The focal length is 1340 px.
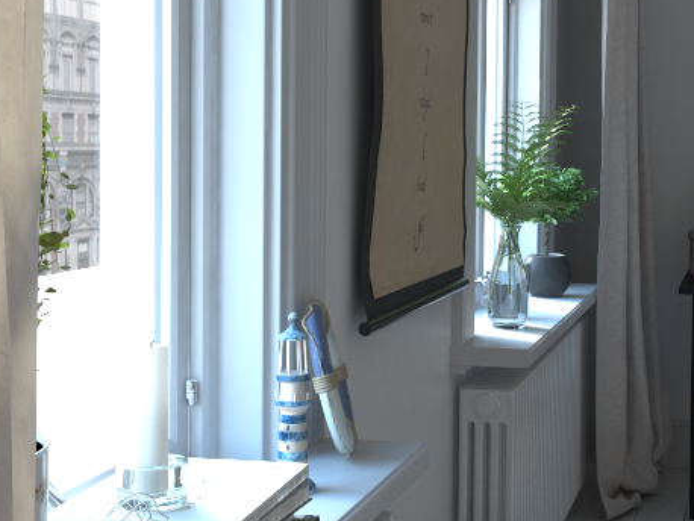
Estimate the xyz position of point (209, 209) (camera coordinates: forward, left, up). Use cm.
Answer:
(189, 19, 7)

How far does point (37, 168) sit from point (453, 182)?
2.02 m

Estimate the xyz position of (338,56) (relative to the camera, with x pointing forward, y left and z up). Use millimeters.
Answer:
(2182, 13, 330)

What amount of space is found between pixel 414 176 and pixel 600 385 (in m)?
1.92

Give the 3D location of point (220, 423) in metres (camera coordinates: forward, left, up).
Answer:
(1.94, 0.17, -0.23)

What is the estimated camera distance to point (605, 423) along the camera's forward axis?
14.1 feet

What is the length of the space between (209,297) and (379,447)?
1.17ft

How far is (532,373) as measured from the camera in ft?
10.8

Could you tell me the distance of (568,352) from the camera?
154 inches

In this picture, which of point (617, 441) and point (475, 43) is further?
point (617, 441)

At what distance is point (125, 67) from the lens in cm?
174

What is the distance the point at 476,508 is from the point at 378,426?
69 cm

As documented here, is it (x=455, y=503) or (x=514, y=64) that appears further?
(x=514, y=64)

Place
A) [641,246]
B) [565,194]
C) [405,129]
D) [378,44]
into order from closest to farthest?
[378,44]
[405,129]
[565,194]
[641,246]

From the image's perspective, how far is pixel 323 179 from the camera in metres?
2.05

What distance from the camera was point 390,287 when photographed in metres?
2.41

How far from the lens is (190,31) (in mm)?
1866

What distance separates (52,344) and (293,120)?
0.50 meters

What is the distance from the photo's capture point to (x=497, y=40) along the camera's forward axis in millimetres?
4133

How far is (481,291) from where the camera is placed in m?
3.73

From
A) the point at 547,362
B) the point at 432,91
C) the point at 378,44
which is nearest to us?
the point at 378,44

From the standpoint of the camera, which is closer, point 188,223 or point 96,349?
point 96,349

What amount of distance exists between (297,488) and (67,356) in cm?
31
